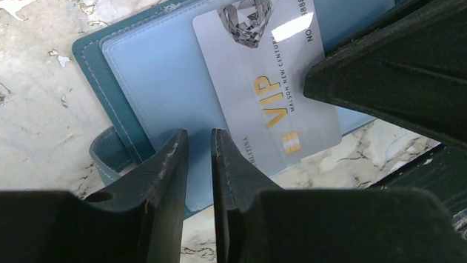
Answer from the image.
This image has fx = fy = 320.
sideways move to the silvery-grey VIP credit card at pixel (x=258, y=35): Right 26 mm
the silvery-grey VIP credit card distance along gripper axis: 30 mm
